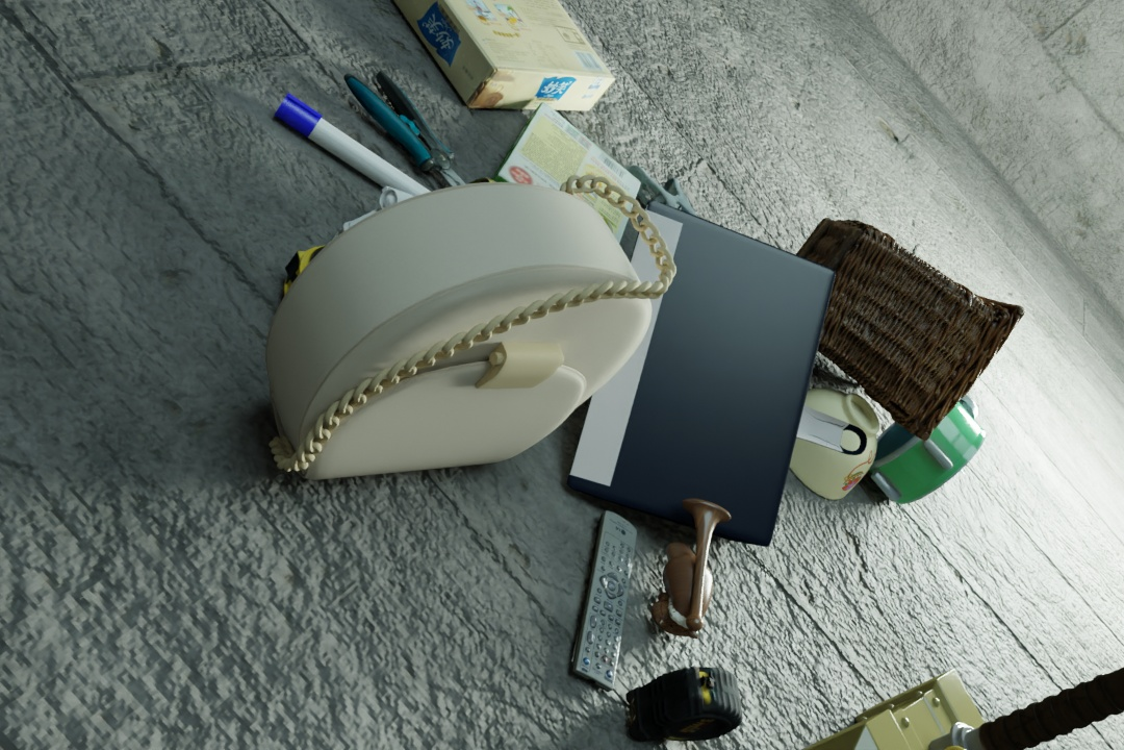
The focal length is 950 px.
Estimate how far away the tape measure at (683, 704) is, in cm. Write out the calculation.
Endpoints: (626, 707), (741, 703)
Physical span ≈ 7.6 cm
Span in pixels = sqrt((741 - 626)^2 + (707 - 703)^2) = 115 px
Depth = focal length * physical span / span in pixels = 950 * 7.6 / 115 = 62.8 cm
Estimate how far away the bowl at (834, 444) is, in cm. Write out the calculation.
Endpoints: (850, 393), (824, 498)
Physical span ≈ 11.0 cm
Span in pixels = sqrt((850 - 824)^2 + (498 - 393)^2) = 108 px
Depth = focal length * physical span / span in pixels = 950 * 11.0 / 108 = 96.8 cm
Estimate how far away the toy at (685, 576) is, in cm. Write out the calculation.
Endpoints: (706, 501), (672, 634)
Physical span ≈ 10.1 cm
Span in pixels = sqrt((706 - 672)^2 + (634 - 501)^2) = 137 px
Depth = focal length * physical span / span in pixels = 950 * 10.1 / 137 = 70.0 cm
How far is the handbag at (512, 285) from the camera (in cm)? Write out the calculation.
Endpoints: (272, 326), (667, 287)
Physical span ≈ 23.5 cm
Span in pixels = sqrt((667 - 272)^2 + (326 - 287)^2) = 397 px
Depth = focal length * physical span / span in pixels = 950 * 23.5 / 397 = 56.2 cm
